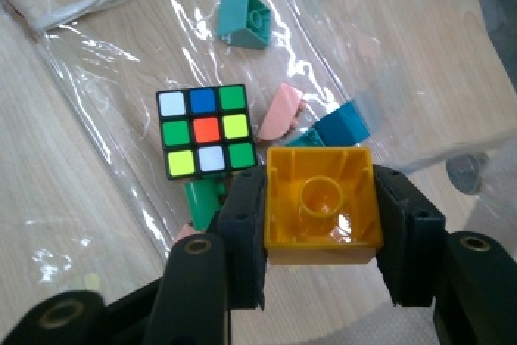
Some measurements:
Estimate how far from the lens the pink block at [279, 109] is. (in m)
0.236 m
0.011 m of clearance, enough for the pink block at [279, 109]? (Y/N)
N
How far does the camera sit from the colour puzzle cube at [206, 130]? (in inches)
7.8 in
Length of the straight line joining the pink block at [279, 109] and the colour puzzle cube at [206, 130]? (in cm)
6.0 cm
